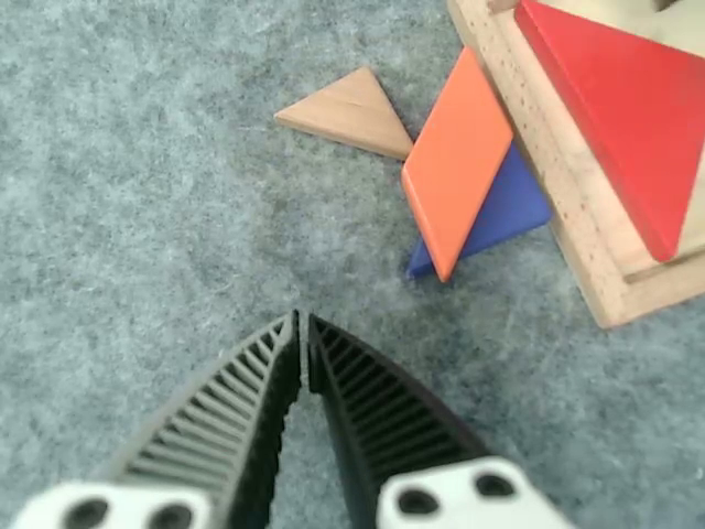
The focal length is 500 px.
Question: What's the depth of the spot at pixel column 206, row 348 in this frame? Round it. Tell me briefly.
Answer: 14 centimeters.

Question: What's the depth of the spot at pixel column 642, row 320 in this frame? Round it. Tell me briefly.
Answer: 14 centimeters.

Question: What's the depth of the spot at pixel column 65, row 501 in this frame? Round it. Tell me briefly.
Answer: 7 centimeters.

